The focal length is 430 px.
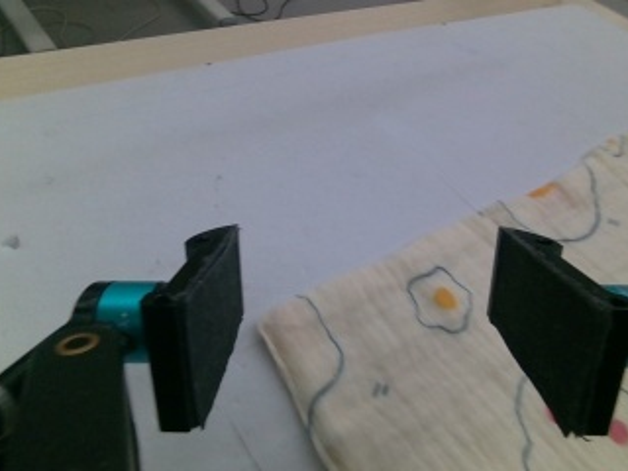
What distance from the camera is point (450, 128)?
25.1 cm

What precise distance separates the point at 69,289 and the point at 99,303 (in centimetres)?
9.4

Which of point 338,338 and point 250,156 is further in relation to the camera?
point 250,156

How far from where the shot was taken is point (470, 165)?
0.760 feet

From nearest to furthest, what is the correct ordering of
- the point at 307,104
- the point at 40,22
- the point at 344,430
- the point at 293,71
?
the point at 344,430, the point at 307,104, the point at 293,71, the point at 40,22

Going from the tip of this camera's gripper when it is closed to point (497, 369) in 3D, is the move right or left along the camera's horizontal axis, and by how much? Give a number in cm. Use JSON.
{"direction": "right", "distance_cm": 5.6}

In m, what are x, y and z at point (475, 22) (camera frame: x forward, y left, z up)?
(0.353, -0.136, 0.179)

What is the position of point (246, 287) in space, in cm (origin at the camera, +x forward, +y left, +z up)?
(16.6, 2.6, -2.0)

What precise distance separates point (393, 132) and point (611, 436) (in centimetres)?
17.2

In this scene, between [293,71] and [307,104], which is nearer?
[307,104]

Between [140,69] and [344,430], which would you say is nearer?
[344,430]

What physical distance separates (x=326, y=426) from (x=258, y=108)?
16.8cm

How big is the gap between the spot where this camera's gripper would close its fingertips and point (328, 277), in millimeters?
61

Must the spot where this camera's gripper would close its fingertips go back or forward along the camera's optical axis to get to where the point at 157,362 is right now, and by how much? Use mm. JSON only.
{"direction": "back", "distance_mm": 45}

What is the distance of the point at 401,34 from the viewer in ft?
1.045

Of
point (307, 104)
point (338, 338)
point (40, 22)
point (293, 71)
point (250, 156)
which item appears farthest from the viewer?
point (40, 22)

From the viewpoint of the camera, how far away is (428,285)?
0.178m

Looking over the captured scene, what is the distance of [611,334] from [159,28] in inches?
67.05

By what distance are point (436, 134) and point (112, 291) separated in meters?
0.210

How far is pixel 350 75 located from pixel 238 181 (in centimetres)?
12.1

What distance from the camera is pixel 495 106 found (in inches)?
10.79

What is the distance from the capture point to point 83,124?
21.0cm

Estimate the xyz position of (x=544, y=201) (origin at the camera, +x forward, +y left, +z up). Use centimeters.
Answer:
(22.3, -12.3, 1.8)

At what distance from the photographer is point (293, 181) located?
0.674ft

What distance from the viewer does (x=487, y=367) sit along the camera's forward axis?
158mm

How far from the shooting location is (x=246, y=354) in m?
0.149

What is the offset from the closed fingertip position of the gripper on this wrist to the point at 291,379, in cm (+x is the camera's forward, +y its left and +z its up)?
(3.2, 2.1, -4.2)
